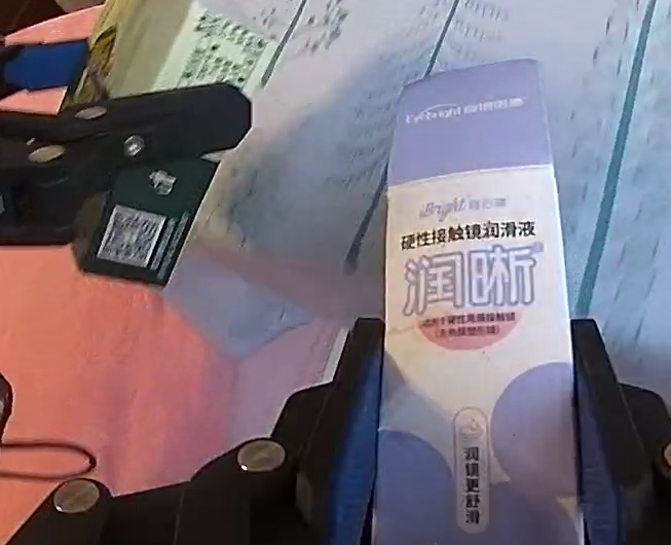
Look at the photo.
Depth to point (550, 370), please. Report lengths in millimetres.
Point (550, 370) sits about 98 mm away.
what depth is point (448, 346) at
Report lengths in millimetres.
106 mm, roughly.
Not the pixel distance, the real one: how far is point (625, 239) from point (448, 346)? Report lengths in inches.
It comes to 3.0 in.
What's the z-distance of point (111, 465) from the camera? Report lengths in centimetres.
Around 51.1 cm.
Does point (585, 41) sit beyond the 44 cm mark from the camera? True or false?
False.
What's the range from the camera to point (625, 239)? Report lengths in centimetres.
Around 15.2 cm.
